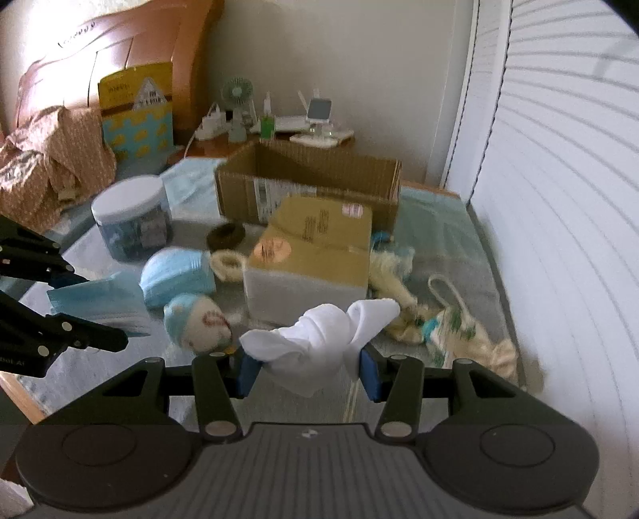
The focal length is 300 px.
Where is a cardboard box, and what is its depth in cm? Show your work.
Pixel: (309, 258)
Edges: (250, 257), (368, 265)
Size in the image = √((368 − 250)² + (265 − 257)²) = 118 px
Actual size ≈ 9.3 cm
Depth = focal length × actual size / size in the image = 300 × 9.3 / 118 = 23.6 cm
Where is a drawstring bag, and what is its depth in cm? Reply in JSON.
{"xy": [455, 332], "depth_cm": 21.3}
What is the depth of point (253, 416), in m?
0.190
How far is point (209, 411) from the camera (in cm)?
6.1
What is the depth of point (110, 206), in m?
0.278
